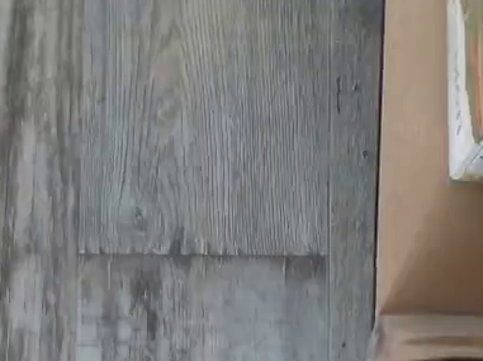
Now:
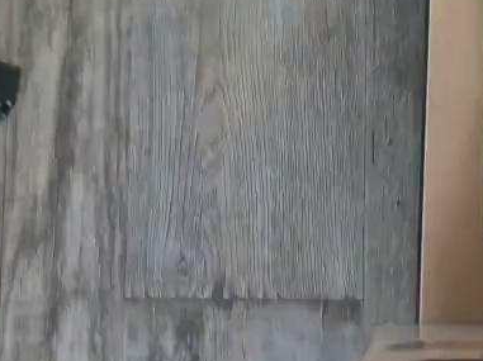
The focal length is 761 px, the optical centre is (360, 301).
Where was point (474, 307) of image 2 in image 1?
[434, 258]
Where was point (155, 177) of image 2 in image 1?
[109, 127]
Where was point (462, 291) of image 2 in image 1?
[420, 242]
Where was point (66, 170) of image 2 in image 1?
[17, 121]
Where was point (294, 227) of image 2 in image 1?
[256, 179]
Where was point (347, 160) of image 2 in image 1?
[311, 108]
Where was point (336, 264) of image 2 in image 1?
[299, 218]
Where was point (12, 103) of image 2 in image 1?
out of view
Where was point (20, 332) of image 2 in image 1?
out of view
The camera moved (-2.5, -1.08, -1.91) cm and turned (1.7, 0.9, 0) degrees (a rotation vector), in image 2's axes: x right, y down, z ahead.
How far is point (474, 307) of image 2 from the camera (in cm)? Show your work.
Same point in image 1: (434, 258)
Lens distortion: small
Corrected for the turn = (434, 258) rotated by (-1.7, -0.9, 0) degrees = (422, 281)
Shift in x = 422 - 474 = -52 px
Pixels from centre = 422 - 360 = 62 px
Depth = (focal length · move right - pixels from centre · move ahead) / shift = (761 · (-2.5) - 62 · (-1.91)) / (-52) = (-1902.5 - (-118.42)) / (-52) = -1784.08 / (-52) = 34.3 cm
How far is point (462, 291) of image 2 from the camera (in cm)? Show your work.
Same point in image 1: (420, 242)
Lens distortion: small
Corrected for the turn = (420, 242) rotated by (-1.7, -0.9, 0) degrees = (408, 265)
Shift in x = 408 - 462 = -54 px
Pixels from centre = 408 - 360 = 48 px
Depth = (focal length · move right - pixels from centre · move ahead) / shift = (761 · (-2.5) - 48 · (-1.91)) / (-54) = (-1902.5 - (-91.68)) / (-54) = -1810.82 / (-54) = 33.5 cm
